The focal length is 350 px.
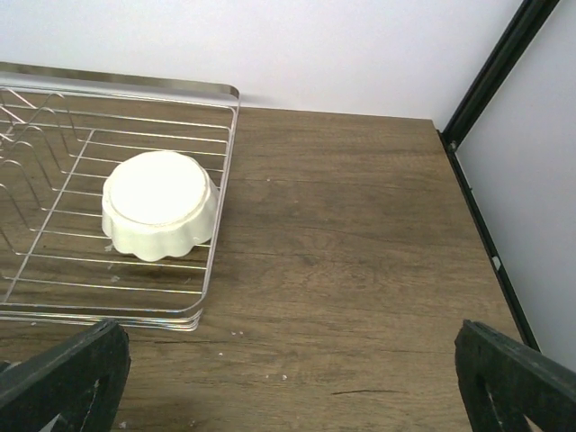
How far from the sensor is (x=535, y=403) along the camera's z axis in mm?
66

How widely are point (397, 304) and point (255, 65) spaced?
0.411 metres

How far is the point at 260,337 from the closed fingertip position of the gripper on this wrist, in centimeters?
30.3

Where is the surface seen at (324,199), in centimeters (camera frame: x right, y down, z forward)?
(5.5, -2.4, 50.5)

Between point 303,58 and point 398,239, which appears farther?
point 303,58

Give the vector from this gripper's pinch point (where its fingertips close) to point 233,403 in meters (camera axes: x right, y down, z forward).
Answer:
(-0.053, 0.149, 0.245)

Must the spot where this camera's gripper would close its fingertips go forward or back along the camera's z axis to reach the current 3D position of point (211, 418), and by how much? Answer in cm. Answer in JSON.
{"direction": "forward", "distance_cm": 23.6}

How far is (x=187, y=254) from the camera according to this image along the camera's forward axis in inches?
16.91

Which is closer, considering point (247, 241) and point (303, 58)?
point (247, 241)

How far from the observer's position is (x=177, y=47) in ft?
1.714

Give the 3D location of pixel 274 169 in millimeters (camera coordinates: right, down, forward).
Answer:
(-17, -70, 529)

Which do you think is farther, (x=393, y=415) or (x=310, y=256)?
(x=310, y=256)

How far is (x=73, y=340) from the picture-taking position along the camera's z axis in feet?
0.258

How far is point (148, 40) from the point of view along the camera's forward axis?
0.512 m

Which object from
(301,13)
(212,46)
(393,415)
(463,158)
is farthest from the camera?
(463,158)

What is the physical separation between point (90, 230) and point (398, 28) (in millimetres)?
507

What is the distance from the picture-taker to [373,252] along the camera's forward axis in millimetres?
461

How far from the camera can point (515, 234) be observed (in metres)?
0.504

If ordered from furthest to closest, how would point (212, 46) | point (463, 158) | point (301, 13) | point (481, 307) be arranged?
point (463, 158), point (212, 46), point (301, 13), point (481, 307)

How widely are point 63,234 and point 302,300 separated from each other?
302mm

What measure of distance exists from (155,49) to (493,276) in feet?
1.895

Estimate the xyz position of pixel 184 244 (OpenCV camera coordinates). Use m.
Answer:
(-0.114, 0.032, 0.394)

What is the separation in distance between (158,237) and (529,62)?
0.556m

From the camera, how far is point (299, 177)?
0.525 metres

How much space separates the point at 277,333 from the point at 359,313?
9.9 cm

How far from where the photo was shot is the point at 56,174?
479 millimetres

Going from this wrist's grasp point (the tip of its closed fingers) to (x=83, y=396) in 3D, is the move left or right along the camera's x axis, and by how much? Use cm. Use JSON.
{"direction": "left", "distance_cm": 4.9}
